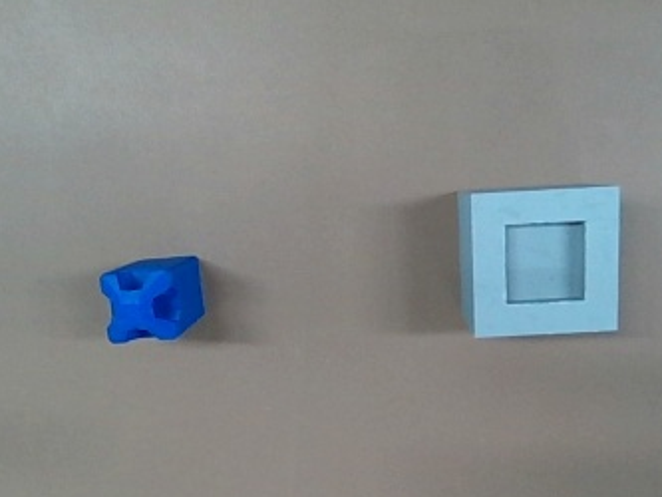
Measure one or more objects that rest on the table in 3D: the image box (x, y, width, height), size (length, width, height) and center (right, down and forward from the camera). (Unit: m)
blue plastic block: [99, 256, 106, 88], [0.047, 0.046, 0.090], [-0.117, 0.031, 0.520] m

